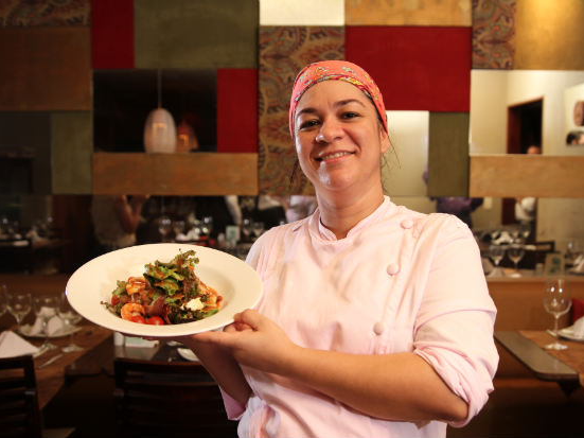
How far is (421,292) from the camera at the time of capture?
92 cm

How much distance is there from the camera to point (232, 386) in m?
1.11

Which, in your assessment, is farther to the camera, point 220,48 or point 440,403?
point 220,48

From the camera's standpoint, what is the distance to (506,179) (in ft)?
11.4

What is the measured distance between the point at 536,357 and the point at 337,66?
189 cm

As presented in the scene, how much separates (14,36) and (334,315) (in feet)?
11.8

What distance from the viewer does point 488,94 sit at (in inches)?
138

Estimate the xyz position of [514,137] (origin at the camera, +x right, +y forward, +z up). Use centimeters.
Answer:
(159, 352, 58)

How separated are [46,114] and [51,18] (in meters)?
0.67

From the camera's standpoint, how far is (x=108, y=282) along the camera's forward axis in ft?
3.70

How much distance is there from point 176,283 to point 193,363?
0.91m

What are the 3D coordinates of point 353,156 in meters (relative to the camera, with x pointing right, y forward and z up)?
(0.13, 1.04, 0.13)

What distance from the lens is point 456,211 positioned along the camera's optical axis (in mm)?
3589

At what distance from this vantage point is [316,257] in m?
1.12

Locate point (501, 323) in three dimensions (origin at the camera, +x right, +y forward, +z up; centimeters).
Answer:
(144, 340, -72)

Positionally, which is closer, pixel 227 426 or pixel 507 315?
pixel 227 426

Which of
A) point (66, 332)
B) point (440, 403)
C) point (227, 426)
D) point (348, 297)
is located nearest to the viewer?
point (440, 403)

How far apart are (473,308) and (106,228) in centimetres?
326

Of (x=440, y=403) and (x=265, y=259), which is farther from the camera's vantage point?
(x=265, y=259)

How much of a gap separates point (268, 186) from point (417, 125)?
114cm

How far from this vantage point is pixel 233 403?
3.78 feet

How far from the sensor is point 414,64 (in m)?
3.46

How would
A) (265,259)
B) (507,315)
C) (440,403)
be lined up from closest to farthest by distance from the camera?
(440,403)
(265,259)
(507,315)
